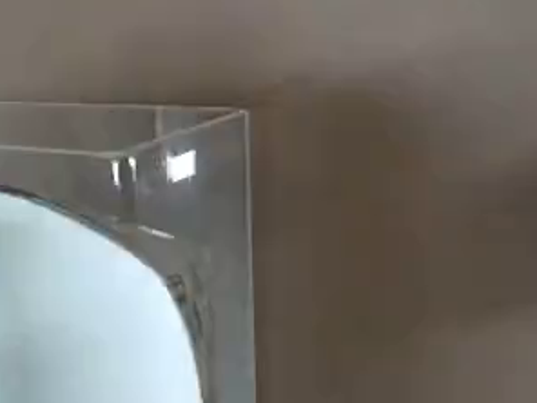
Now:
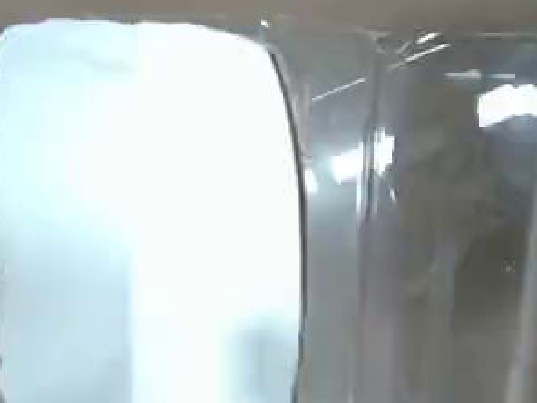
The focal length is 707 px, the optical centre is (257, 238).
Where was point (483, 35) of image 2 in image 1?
[148, 97]
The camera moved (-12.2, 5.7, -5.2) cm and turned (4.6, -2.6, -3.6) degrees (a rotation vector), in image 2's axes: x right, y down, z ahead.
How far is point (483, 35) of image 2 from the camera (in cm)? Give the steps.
Match in image 1: (148, 97)
Lens distortion: small
Corrected for the turn = (148, 97) rotated by (-4.6, 2.6, 3.6) degrees = (189, 150)
Parallax in x = 189 - 483 = -294 px
Pixels from centre = 189 - 257 = -68 px
Depth = (focal length × move right - pixels from centre × move ahead) / parallax = (707 × (-12.2) - (-68) × (-5.2)) / (-294) = (-8625.4 - 353.6) / (-294) = -8979 / (-294) = 30.5 cm
